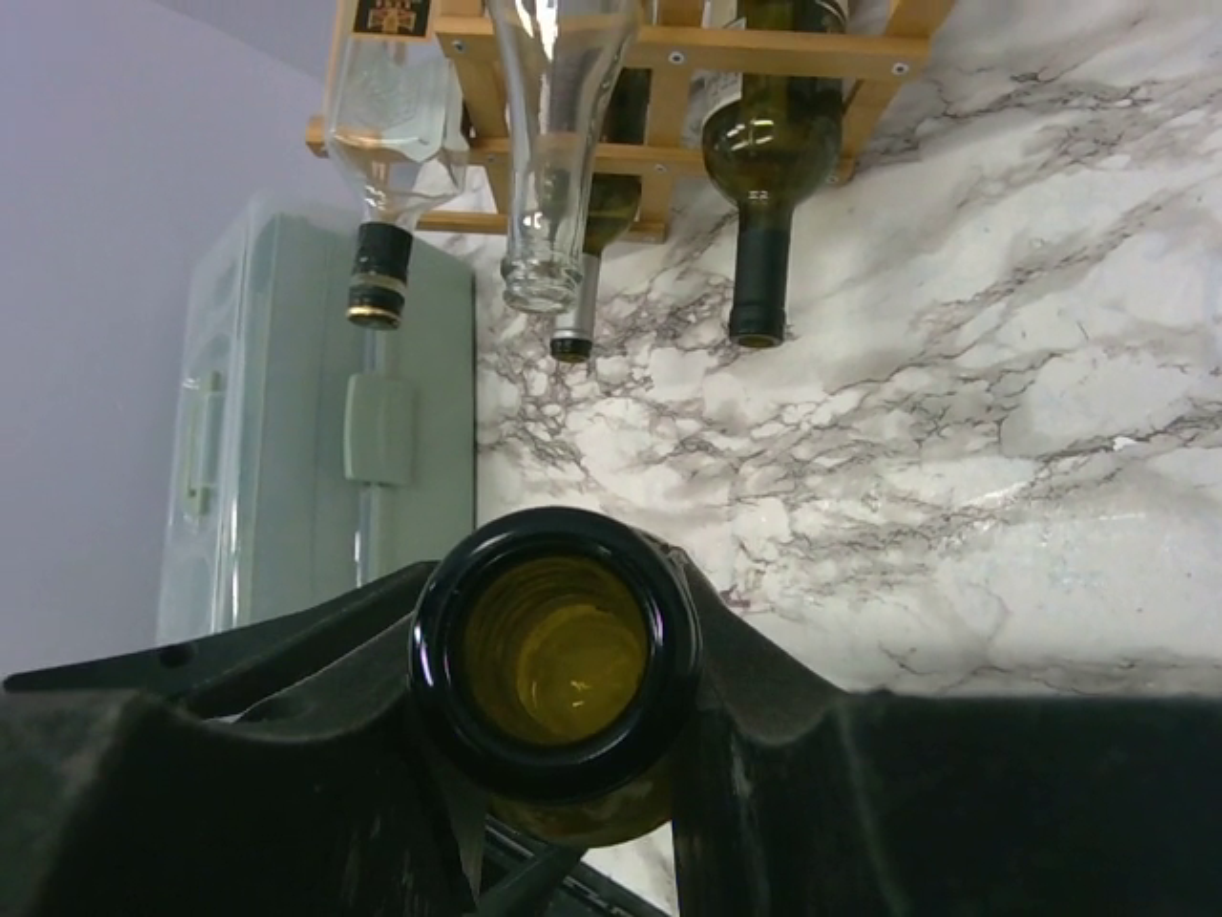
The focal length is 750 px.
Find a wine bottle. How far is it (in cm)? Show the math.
Pixel: (392, 123)
Opposite edges: (337, 164), (464, 164)
Apparent span = 464 - 337 = 127 px
Physical span ≈ 6.8 cm
Distance from the camera = focal length × physical span / apparent span = 750 × 6.8 / 127 = 40.2 cm
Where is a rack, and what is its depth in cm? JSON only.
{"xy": [673, 48], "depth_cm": 34.5}
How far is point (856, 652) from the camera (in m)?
0.414
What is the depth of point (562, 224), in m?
0.284
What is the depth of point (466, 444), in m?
0.696
